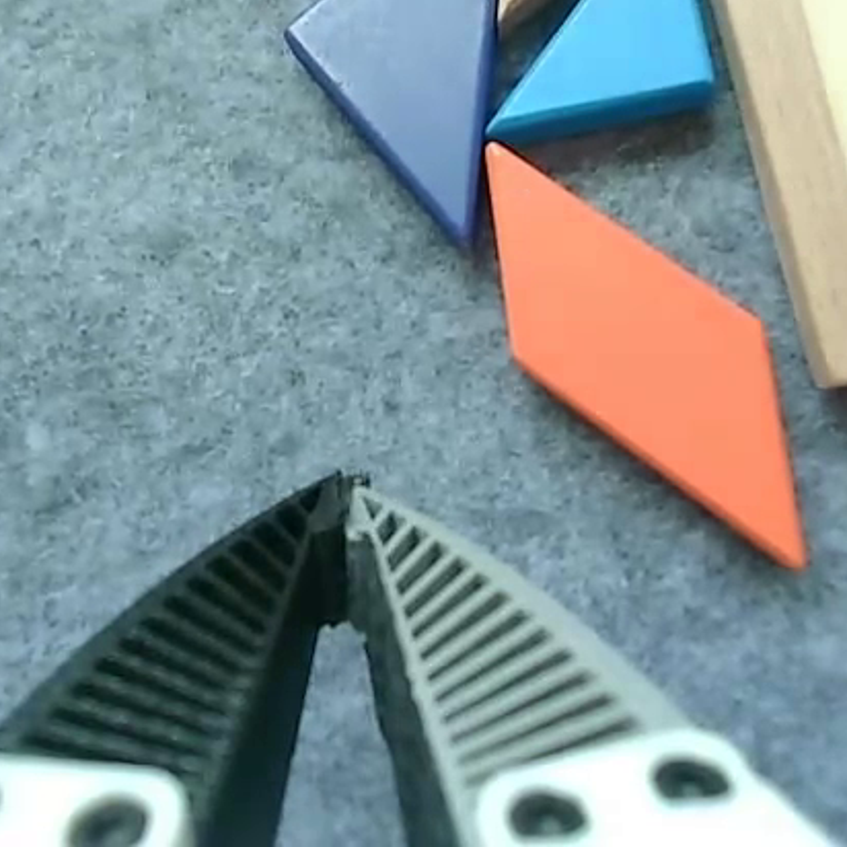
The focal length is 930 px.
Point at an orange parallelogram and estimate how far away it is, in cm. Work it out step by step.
Position in the image: (615, 327)
Opposite edges: (594, 425), (702, 280)
Span in pixels = sqrt((702 - 594)^2 + (425 - 280)^2) = 181 px
Physical span: about 2.6 cm
Distance = focal length * physical span / span in pixels = 930 * 2.6 / 181 = 13.4 cm
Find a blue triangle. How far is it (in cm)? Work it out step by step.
Position in the image: (395, 44)
Opposite edges: (286, 36), (495, 53)
Span in pixels = sqrt((495 - 286)^2 + (53 - 36)^2) = 210 px
Physical span: about 3.4 cm
Distance = focal length * physical span / span in pixels = 930 * 3.4 / 210 = 15.1 cm
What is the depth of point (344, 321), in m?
0.152
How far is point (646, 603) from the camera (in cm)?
13.6
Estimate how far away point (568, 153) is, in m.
0.148
